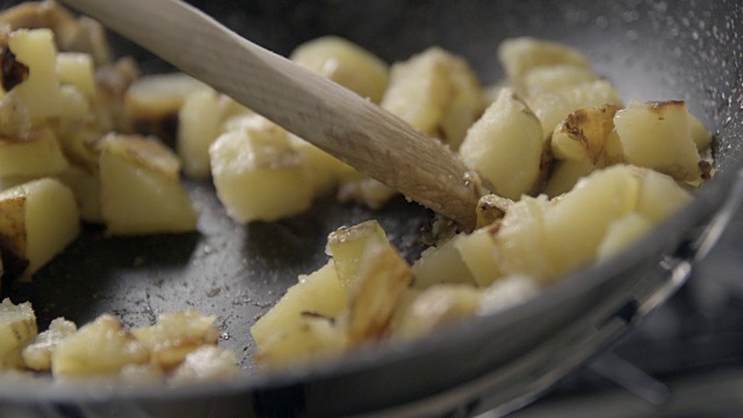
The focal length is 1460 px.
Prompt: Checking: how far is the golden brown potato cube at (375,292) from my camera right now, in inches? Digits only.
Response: 10.8

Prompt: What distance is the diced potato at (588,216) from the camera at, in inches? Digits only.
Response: 11.2

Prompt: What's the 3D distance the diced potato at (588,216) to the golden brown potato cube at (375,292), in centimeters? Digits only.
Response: 4.5

